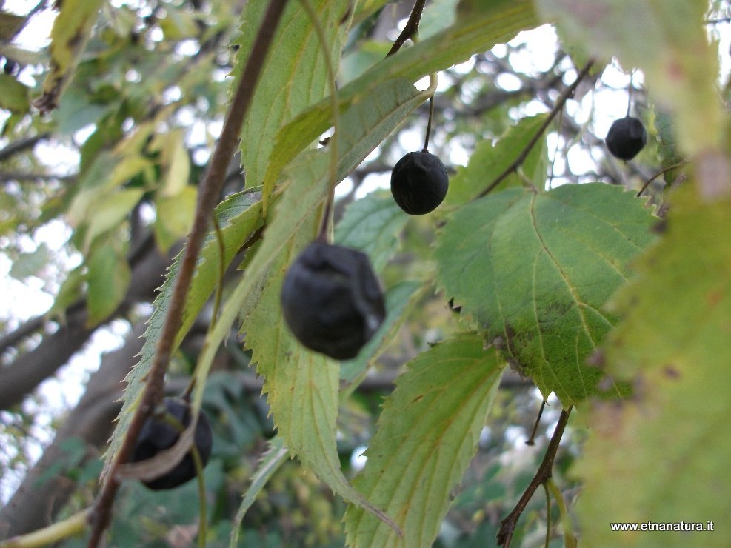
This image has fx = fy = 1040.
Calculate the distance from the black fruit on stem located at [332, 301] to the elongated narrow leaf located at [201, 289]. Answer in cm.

2.1 centimetres.

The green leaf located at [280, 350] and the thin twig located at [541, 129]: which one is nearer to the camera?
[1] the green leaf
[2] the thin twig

[1] the green leaf

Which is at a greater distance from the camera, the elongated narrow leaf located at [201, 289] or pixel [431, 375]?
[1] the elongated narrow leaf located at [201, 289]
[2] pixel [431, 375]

[2] pixel [431, 375]

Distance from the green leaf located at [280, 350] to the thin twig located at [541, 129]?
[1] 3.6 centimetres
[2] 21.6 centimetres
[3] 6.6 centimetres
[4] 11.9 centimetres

[3] 6.6 centimetres

